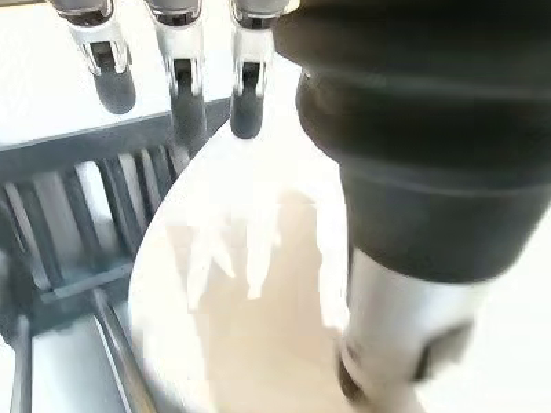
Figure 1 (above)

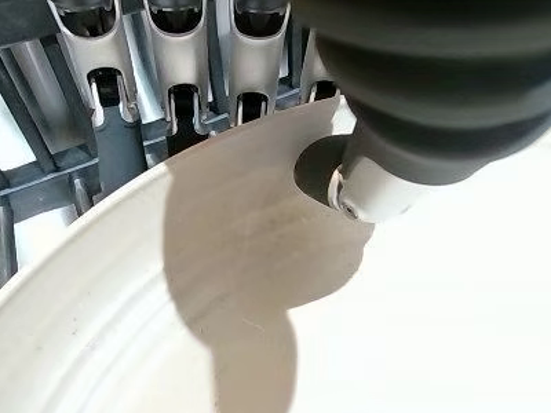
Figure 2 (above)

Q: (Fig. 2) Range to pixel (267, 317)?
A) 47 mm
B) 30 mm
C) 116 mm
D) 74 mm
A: C
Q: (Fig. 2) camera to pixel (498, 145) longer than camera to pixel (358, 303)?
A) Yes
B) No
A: B
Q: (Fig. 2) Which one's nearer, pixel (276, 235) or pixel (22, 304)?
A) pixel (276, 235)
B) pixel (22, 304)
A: B
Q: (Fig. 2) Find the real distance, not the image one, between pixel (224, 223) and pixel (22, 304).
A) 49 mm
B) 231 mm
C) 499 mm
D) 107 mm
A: A
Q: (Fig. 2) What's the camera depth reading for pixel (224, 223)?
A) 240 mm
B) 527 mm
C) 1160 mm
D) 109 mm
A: D
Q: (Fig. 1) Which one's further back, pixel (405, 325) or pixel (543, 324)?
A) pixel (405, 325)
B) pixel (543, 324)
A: B
